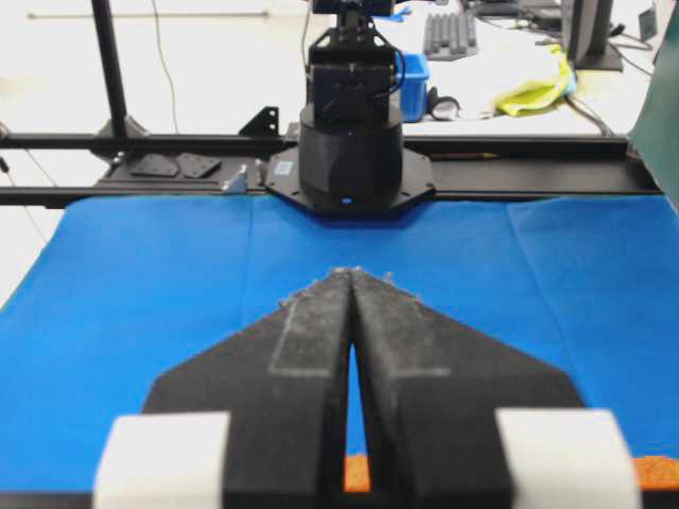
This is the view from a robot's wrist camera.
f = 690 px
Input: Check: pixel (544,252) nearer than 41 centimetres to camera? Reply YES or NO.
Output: NO
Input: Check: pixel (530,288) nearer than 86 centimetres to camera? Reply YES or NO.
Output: YES
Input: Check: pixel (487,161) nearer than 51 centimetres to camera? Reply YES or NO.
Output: NO
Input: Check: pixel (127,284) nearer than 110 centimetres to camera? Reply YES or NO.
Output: YES
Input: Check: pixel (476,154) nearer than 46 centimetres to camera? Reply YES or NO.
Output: NO
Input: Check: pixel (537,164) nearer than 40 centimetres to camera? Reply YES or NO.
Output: NO
